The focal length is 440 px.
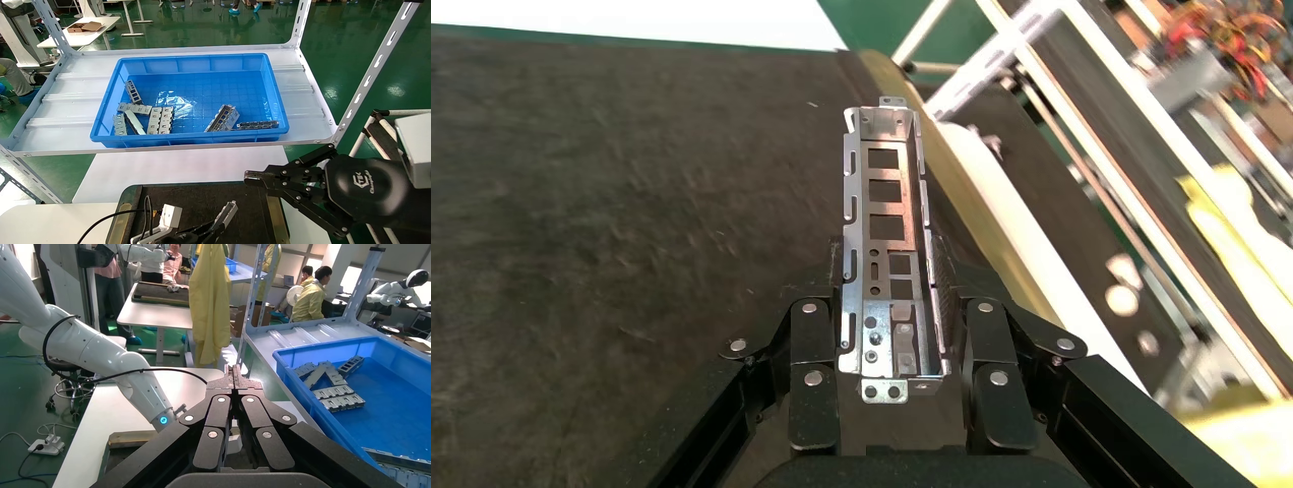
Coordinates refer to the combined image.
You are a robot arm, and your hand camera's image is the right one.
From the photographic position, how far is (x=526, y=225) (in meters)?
0.182

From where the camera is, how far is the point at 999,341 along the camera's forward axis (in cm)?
10.6

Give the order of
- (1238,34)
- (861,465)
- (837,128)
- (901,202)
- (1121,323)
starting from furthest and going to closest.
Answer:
1. (1121,323)
2. (1238,34)
3. (837,128)
4. (901,202)
5. (861,465)

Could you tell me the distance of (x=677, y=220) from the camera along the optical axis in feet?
0.724

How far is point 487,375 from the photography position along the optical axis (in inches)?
5.95

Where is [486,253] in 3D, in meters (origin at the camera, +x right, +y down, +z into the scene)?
(-0.146, 0.002, 0.170)

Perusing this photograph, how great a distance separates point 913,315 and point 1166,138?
2.670 feet

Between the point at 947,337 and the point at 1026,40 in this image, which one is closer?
the point at 947,337

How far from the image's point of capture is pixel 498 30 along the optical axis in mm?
224

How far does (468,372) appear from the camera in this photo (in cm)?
14.9

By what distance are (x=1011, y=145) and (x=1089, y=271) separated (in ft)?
1.451

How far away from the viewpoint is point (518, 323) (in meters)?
0.164

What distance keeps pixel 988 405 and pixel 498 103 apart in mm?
247

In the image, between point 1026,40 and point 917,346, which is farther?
point 1026,40

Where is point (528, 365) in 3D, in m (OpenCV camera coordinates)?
(-0.121, 0.042, 0.159)

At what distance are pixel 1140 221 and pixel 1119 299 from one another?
1.708 feet

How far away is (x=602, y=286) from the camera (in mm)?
186
